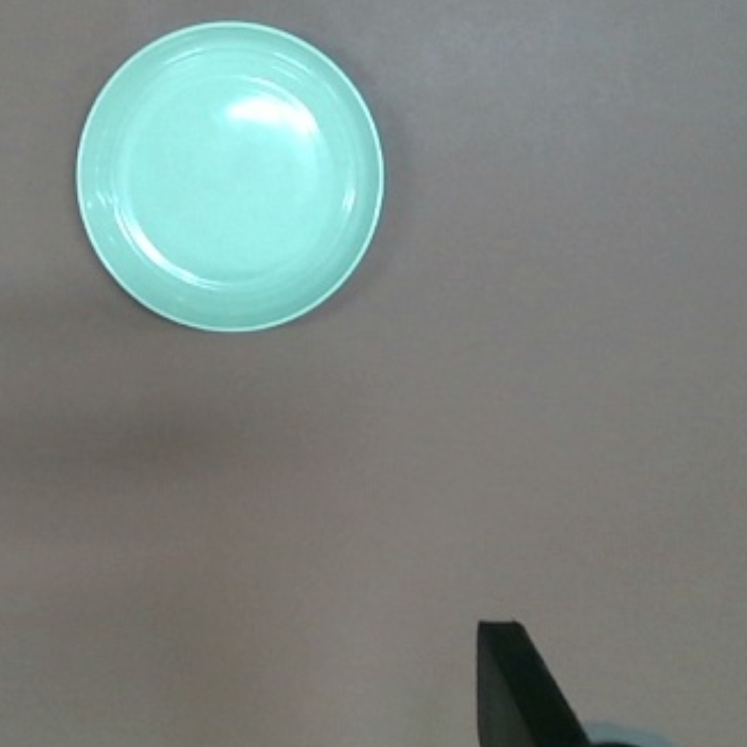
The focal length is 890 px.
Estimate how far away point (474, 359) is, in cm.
61.4
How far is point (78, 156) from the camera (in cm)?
56.6
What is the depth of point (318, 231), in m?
0.597
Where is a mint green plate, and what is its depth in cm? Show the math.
Pixel: (231, 149)
Endpoints: (230, 23), (230, 330)
Span in pixels = 330 − 23 = 307 px
Actual span ≈ 19.8 cm
Depth = focal length × actual span / span in pixels = 890 × 19.8 / 307 = 57.4 cm
